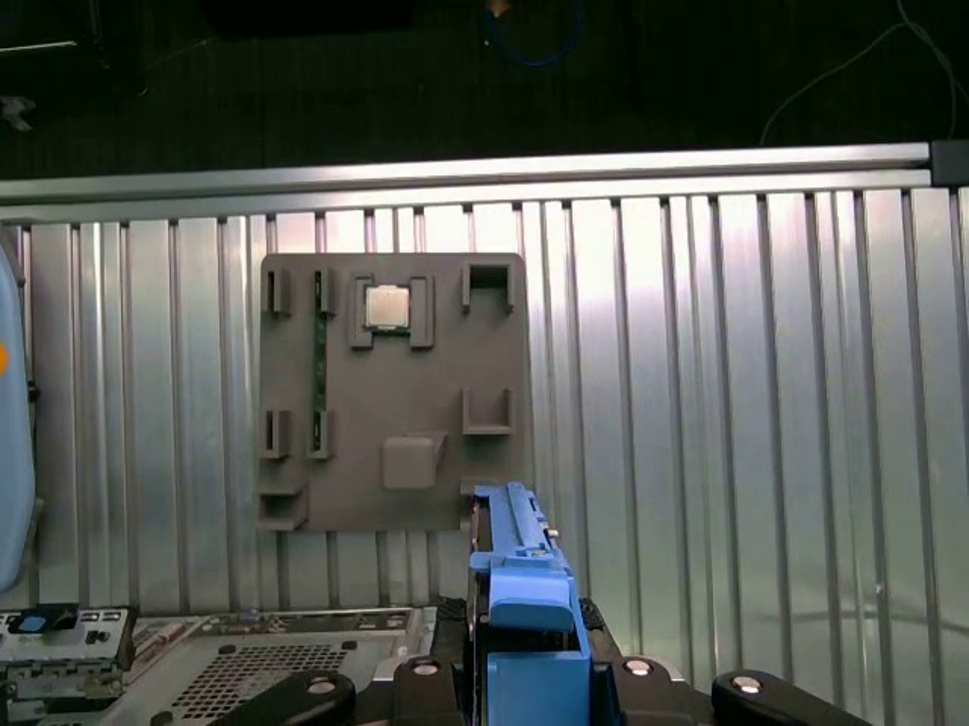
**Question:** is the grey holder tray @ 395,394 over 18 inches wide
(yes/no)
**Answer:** No

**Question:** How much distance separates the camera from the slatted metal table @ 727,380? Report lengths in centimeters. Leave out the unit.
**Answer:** 47.7

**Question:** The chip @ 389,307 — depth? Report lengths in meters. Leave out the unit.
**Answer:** 0.456

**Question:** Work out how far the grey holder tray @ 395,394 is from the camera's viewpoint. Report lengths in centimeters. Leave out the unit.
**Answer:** 46.5

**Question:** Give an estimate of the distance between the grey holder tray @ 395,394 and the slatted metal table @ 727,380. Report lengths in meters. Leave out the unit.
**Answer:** 0.263

